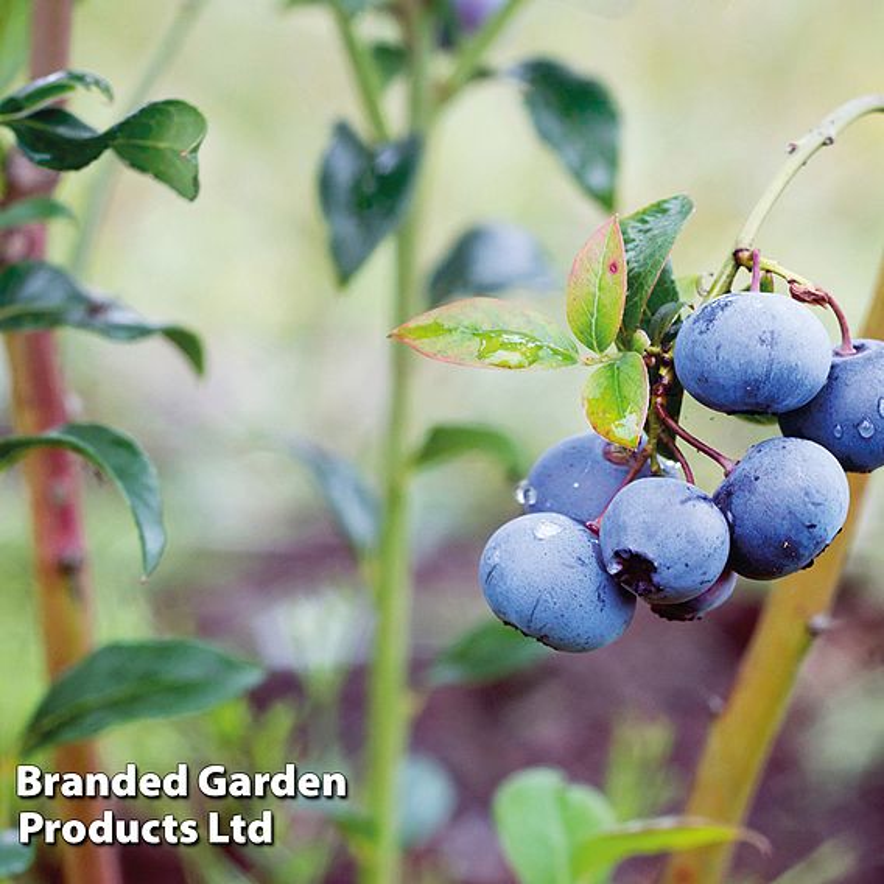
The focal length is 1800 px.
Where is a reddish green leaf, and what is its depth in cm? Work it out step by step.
Position in the image: (489, 336)
Opposite edges: (396, 329), (576, 346)
Apparent size = √((576 − 396)² + (346 − 329)²) = 181 px
True size ≈ 1.9 cm
Distance = focal length × true size ÷ apparent size = 1800 × 1.9 ÷ 181 = 18.9 cm
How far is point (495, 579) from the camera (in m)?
0.183
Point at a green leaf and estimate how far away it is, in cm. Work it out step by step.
Position in the image: (136, 690)
Opposite edges: (30, 721), (260, 668)
Apparent size = √((260 − 30)² + (721 − 668)²) = 236 px
True size ≈ 3.5 cm
Distance = focal length × true size ÷ apparent size = 1800 × 3.5 ÷ 236 = 26.7 cm
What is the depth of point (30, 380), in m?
0.271
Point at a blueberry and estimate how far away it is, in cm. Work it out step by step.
Position in the image: (752, 354)
Opposite edges: (676, 354), (830, 355)
Apparent size = √((830 − 676)² + (355 − 354)²) = 154 px
True size ≈ 1.5 cm
Distance = focal length × true size ÷ apparent size = 1800 × 1.5 ÷ 154 = 17.5 cm
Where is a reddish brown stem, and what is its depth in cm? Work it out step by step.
Position in the image: (691, 438)
Opposite edges: (654, 406), (732, 470)
Apparent size = √((732 − 654)² + (470 − 406)²) = 101 px
True size ≈ 1.0 cm
Distance = focal length × true size ÷ apparent size = 1800 × 1.0 ÷ 101 = 17.8 cm
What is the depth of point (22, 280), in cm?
24.9
